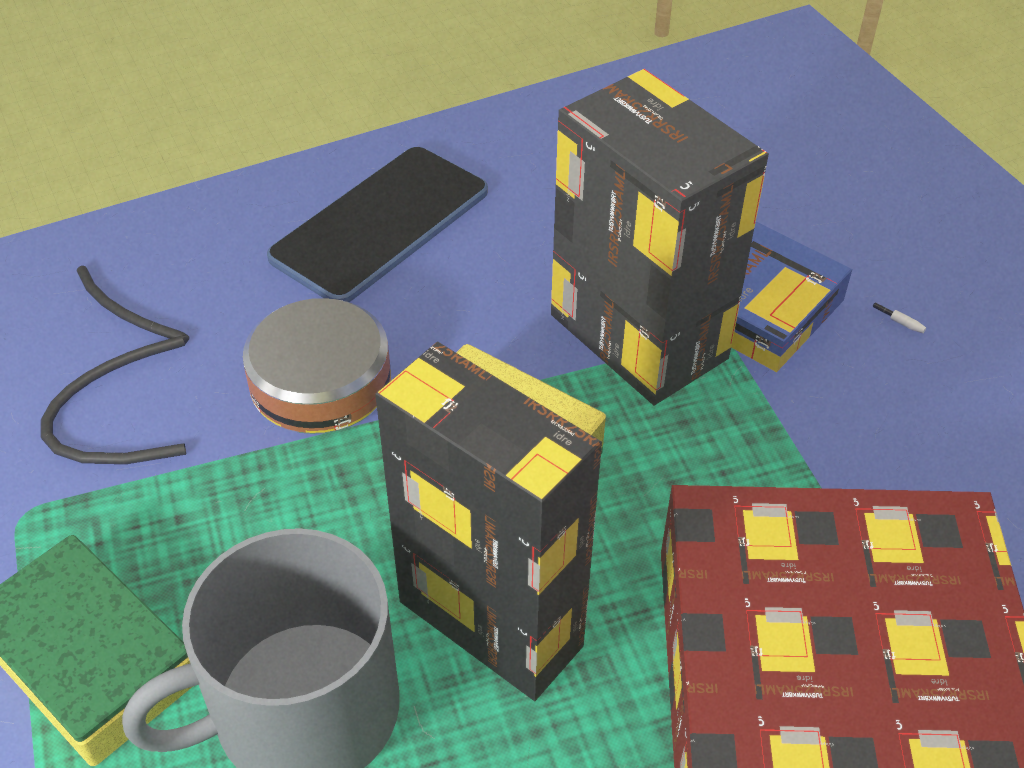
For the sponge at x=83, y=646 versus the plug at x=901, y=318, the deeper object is the plug.
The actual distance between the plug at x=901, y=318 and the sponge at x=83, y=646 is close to 0.52 m.
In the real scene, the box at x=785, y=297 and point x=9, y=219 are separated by 1.65 m, point to point.
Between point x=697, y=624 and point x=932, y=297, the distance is 0.34 m.
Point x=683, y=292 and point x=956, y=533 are 0.19 m apart.
